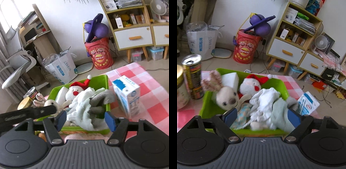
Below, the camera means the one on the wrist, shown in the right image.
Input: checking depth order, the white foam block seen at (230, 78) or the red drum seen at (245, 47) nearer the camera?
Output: The white foam block.
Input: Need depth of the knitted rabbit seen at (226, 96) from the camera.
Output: Approximately 199 mm.
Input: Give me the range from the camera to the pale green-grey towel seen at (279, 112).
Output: Approximately 225 mm.
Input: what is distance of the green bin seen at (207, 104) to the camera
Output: Approximately 207 mm.
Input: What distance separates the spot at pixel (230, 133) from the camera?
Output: Approximately 65 mm.
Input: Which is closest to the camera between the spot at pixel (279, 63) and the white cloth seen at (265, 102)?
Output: The white cloth seen at (265, 102).
